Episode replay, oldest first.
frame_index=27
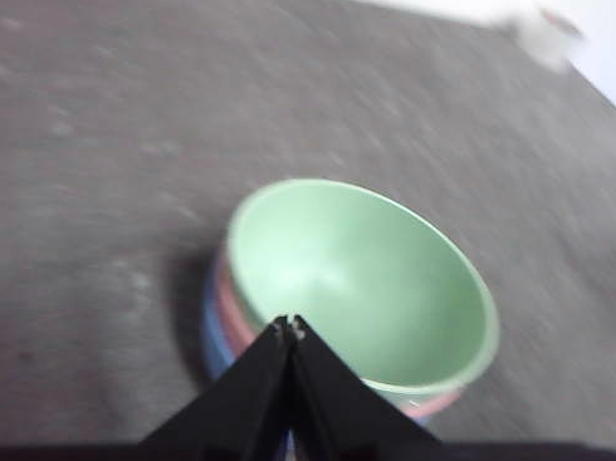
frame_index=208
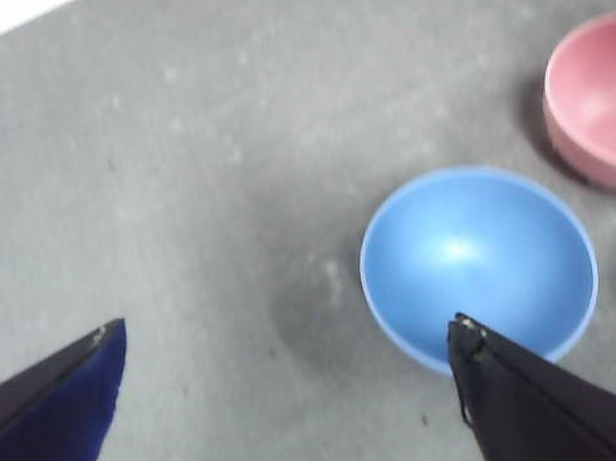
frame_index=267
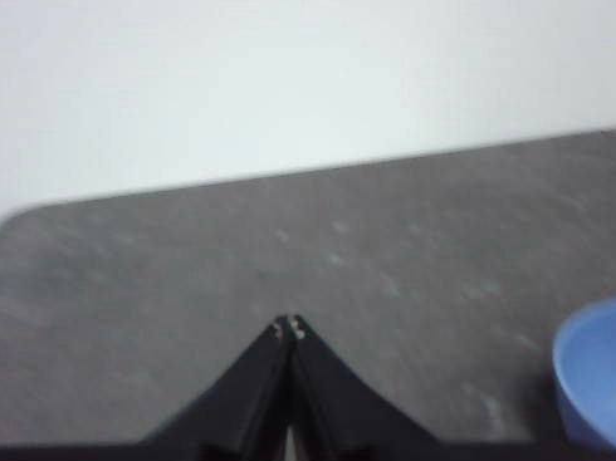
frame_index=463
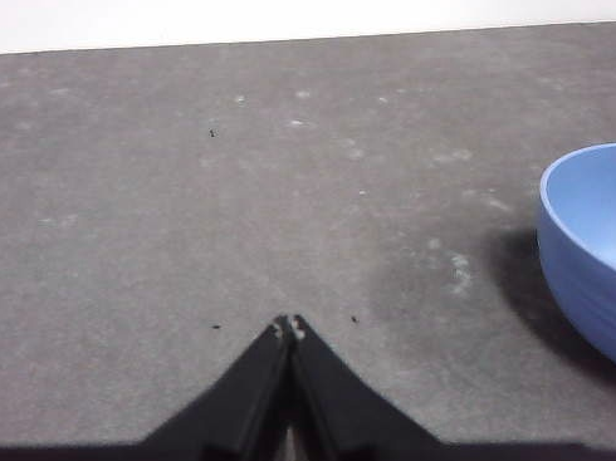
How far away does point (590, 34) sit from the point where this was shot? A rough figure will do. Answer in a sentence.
In camera coordinates, point (590, 34) has a depth of 76 cm.
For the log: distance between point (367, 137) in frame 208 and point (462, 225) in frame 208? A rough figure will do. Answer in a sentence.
From point (367, 137) in frame 208 to point (462, 225) in frame 208 it is 14 cm.
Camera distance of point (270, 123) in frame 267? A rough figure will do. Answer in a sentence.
The z-distance from the camera to point (270, 123) in frame 267 is 79 cm.
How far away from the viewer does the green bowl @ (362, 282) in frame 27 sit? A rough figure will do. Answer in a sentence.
The distance between the camera and the green bowl @ (362, 282) in frame 27 comes out to 40 cm.
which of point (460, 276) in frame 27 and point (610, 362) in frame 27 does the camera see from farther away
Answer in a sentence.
Ranking point (460, 276) in frame 27 and point (610, 362) in frame 27 by depth, the farther comes out as point (610, 362) in frame 27.
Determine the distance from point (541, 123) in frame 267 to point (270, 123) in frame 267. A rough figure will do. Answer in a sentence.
The distance from point (541, 123) in frame 267 to point (270, 123) in frame 267 is 40 cm.
